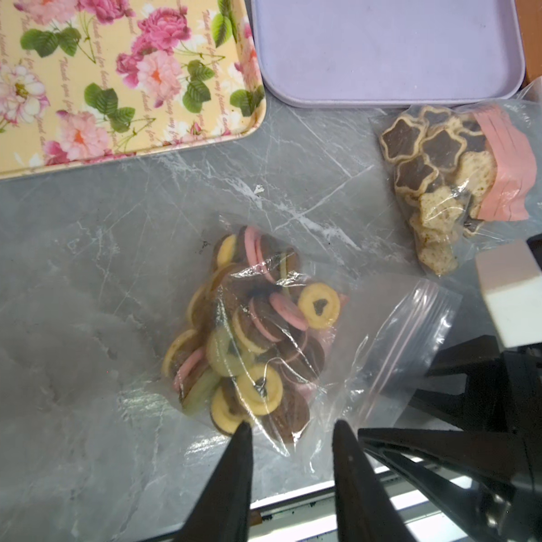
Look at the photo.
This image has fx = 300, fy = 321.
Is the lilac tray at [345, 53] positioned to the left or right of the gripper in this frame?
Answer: right
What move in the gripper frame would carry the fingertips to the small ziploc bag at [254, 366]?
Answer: 2.3 cm to the left; 3.7 cm down; 6.7 cm forward
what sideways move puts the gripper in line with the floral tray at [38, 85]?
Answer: 16.7 cm to the left
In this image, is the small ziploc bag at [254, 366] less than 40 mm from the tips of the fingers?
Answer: nope
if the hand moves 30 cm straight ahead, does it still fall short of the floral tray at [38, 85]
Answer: nope
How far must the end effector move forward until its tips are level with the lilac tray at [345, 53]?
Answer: 22.0 cm
